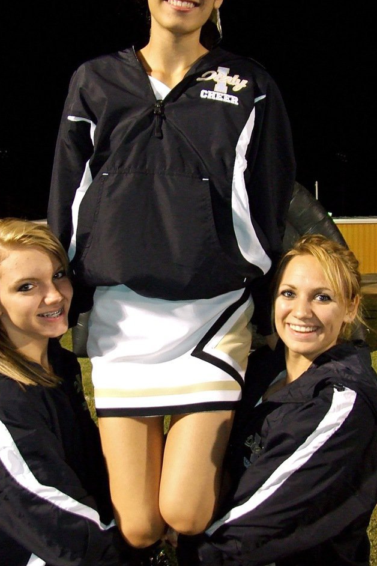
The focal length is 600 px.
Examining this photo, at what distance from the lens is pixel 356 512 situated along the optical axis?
62.0 inches

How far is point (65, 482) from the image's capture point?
5.10ft

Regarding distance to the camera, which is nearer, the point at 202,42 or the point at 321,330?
the point at 321,330

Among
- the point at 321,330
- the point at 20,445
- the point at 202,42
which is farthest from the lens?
the point at 202,42

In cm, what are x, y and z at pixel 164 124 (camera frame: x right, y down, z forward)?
(-7, -48, 179)

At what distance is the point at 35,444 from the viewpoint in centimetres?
154

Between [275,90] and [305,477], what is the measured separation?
120 cm

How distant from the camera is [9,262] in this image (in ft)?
5.72

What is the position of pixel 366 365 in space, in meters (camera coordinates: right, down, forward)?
(0.50, 0.23, 1.71)

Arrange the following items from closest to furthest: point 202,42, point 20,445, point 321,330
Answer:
point 20,445 < point 321,330 < point 202,42

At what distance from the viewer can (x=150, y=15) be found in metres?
2.09

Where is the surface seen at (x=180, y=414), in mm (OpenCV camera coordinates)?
(-24, 383, 1756)

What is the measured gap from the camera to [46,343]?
1.84 metres

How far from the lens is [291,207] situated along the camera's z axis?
107 inches

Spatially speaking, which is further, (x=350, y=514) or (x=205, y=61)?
(x=205, y=61)

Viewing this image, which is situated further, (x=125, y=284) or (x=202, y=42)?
(x=202, y=42)

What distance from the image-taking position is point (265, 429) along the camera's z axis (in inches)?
66.8

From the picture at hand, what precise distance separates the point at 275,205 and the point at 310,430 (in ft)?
2.45

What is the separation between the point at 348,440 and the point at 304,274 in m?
0.50

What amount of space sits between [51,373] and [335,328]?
86cm

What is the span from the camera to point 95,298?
189 cm

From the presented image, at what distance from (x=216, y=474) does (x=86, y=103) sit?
1.19 meters

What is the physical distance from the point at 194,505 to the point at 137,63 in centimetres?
132
